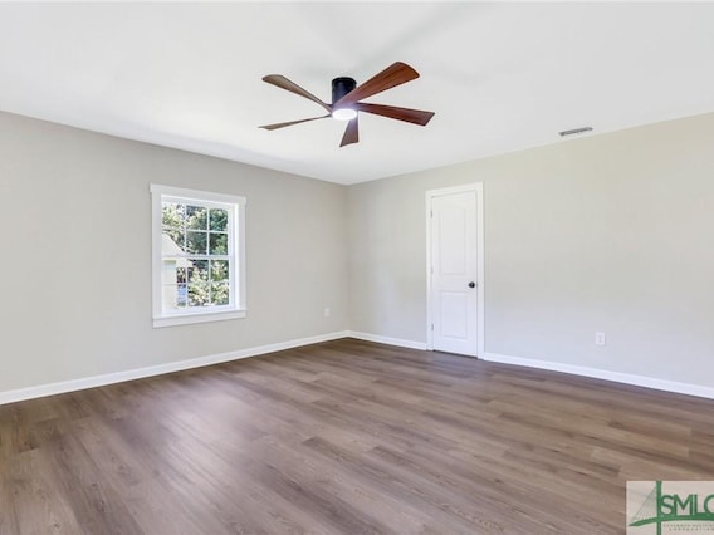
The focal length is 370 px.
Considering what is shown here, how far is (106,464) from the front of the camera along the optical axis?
223 cm

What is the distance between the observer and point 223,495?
6.34 feet

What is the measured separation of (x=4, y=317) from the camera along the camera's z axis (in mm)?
3206

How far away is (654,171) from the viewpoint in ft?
11.6

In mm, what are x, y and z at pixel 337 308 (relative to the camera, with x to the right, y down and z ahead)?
(-324, 674, 6137)

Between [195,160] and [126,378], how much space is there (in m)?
2.55

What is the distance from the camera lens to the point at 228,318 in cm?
472

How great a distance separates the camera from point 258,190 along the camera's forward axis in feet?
16.5

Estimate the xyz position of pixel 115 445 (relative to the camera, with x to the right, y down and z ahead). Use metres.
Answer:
(-1.61, 1.18, 2.46)

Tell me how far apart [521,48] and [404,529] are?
273 cm

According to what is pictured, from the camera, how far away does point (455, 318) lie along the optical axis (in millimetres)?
4971

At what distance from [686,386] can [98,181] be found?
592 cm

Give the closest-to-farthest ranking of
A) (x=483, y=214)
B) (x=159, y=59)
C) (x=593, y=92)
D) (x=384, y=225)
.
(x=159, y=59)
(x=593, y=92)
(x=483, y=214)
(x=384, y=225)

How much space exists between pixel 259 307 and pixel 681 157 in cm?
484

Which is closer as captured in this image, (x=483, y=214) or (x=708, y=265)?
(x=708, y=265)

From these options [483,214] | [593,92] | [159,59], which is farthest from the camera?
[483,214]

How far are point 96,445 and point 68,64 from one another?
8.30 ft

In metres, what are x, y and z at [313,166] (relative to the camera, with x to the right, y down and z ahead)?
(-0.59, -1.37, 5.04)

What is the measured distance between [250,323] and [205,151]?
2.23 meters

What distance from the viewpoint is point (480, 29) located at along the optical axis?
6.95 ft

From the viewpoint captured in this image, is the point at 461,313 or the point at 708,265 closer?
the point at 708,265

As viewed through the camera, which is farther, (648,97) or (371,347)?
(371,347)

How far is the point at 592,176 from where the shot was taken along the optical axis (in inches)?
153
